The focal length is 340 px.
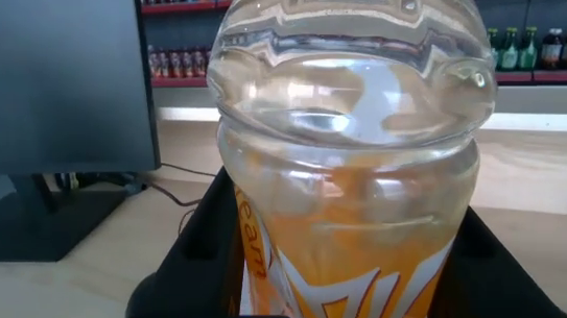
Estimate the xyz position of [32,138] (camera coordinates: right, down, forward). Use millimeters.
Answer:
(-359, -30, 513)

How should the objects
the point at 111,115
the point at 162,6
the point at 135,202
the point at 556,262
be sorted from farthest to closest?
the point at 162,6, the point at 135,202, the point at 111,115, the point at 556,262

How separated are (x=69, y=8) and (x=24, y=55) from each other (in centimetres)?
9.5

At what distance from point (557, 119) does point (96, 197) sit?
70.2 centimetres

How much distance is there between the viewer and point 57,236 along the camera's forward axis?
53.7cm

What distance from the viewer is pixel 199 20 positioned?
2.058 metres

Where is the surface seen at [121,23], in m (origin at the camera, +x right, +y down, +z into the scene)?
(-0.206, -0.173, 0.455)

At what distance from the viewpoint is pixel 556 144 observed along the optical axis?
0.451 meters

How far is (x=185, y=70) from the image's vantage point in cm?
193.6

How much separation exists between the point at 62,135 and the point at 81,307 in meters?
0.241

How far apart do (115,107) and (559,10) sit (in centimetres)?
201.2

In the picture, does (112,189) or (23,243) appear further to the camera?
(112,189)

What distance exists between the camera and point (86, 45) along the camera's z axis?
1.537ft

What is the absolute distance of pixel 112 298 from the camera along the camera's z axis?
41.8 cm

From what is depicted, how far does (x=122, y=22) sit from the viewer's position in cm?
45.4

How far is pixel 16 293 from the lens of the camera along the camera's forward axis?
44.3cm

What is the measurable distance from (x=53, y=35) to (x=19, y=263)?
0.318 m

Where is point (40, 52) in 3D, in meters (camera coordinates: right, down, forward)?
(-0.324, -0.142, 0.480)

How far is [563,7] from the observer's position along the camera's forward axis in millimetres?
1584

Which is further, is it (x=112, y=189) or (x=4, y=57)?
(x=112, y=189)

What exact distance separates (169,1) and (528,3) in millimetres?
1806

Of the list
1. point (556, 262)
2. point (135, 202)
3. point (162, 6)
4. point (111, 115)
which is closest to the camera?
point (556, 262)

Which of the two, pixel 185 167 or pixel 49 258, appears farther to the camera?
pixel 185 167
